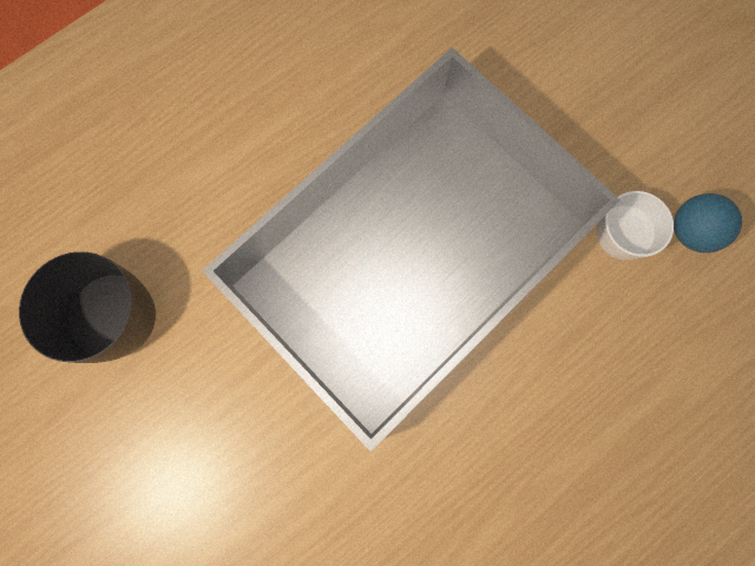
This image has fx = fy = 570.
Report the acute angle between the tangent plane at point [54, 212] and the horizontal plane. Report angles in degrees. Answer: 0
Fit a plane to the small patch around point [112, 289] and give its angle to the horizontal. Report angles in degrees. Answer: 0
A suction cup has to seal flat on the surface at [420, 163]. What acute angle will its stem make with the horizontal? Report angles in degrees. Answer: 90
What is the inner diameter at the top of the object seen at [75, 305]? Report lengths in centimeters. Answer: 10.9
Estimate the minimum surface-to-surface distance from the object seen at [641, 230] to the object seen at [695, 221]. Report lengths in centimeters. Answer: 0.7
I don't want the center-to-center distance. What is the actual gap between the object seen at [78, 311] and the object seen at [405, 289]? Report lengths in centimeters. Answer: 7.3
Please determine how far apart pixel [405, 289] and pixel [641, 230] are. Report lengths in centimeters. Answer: 28.5
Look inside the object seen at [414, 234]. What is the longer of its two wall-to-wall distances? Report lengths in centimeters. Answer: 34.3
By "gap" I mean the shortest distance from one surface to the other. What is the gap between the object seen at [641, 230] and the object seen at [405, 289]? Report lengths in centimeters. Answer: 0.4
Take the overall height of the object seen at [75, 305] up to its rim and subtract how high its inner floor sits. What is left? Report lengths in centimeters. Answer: 7.9
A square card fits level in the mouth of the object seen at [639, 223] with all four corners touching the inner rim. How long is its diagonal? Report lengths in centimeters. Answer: 7.1
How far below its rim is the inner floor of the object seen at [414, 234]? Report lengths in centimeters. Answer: 8.0
